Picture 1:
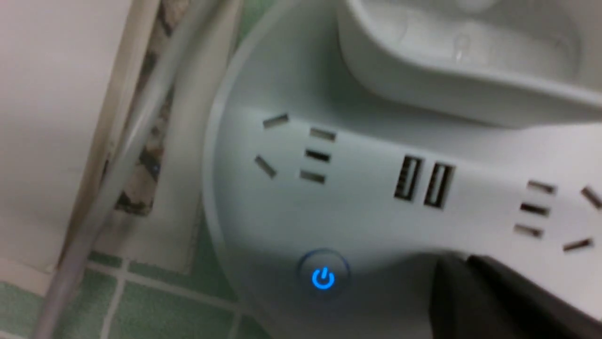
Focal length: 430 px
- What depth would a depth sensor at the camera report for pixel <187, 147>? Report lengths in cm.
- 15.5 centimeters
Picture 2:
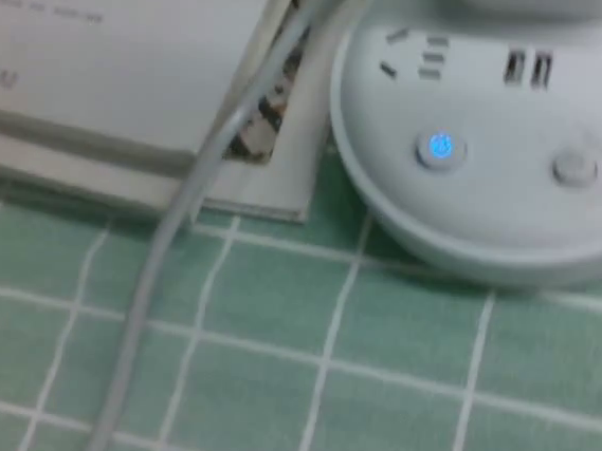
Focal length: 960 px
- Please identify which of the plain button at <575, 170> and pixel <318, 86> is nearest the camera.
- the plain button at <575, 170>
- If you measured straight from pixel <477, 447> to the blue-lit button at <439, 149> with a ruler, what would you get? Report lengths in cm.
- 9.4 centimeters
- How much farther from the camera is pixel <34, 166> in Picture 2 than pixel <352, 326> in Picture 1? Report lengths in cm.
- 21.7 centimeters
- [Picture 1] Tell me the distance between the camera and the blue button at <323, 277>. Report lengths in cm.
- 12.9 centimeters
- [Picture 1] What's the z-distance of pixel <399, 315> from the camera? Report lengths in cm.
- 13.0 centimeters
